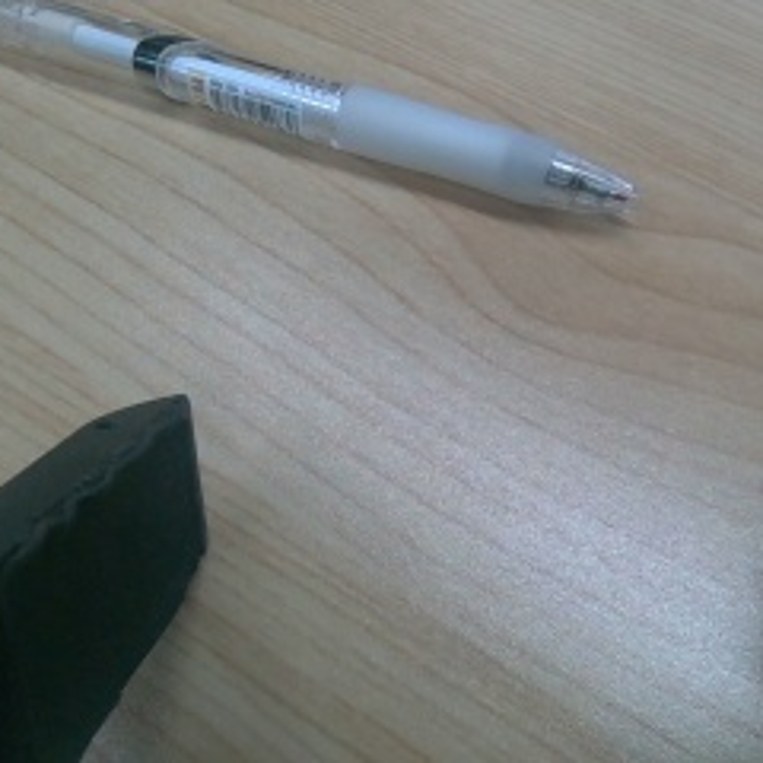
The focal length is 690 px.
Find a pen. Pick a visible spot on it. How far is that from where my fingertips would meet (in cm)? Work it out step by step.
Where the fingertips would meet: at (527, 421), depth ≈ 11.2 cm
Pen: at (364, 119), depth ≈ 12.2 cm
Forward = object depth - fingertip depth = 12.2 - 11.2 = 1.0 cm
Right of the fingertips ≈ -2.8 cm
Down from the fingertips ≈ -5.3 cm
Straight-line distance = √(forward² + right² + down²) = √(1.0² + (-2.8)² + (-5.3)²) = 6.1 cm
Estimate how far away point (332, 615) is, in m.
0.093
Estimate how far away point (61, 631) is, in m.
0.060
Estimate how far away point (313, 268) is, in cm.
11.9
